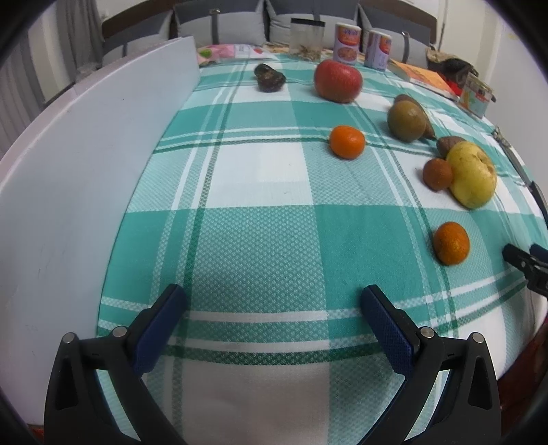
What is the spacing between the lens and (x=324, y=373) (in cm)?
8.6

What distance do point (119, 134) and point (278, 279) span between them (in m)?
0.16

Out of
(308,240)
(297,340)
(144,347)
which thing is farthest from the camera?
(308,240)

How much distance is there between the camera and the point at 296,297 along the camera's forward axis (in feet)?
0.36

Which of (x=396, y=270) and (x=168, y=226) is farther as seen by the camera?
(x=168, y=226)

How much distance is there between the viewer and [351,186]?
6.03 inches

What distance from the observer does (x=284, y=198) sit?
0.15m

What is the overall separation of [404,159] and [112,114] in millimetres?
266

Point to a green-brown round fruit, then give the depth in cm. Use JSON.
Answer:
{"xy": [406, 121], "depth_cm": 17.2}

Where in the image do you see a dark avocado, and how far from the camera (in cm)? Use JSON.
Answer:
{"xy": [269, 78], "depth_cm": 24.7}

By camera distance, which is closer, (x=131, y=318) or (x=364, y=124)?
(x=131, y=318)

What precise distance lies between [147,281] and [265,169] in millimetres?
120

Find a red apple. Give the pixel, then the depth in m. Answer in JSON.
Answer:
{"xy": [337, 80], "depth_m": 0.209}

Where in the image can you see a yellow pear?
(471,174)

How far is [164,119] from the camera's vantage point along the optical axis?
0.20m

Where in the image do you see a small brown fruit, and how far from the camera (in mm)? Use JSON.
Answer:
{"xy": [437, 174], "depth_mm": 142}

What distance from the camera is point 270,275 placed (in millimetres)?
117

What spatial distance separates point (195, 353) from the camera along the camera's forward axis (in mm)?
92

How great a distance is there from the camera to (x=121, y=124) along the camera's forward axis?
0.13 metres

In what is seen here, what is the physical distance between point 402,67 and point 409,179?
1.763 feet

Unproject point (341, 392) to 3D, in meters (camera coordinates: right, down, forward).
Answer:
(0.036, 0.085, 0.079)

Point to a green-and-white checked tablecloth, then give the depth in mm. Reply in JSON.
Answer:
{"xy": [267, 178], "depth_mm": 159}

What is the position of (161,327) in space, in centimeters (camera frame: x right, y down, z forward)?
(-4.9, 4.5, 7.8)
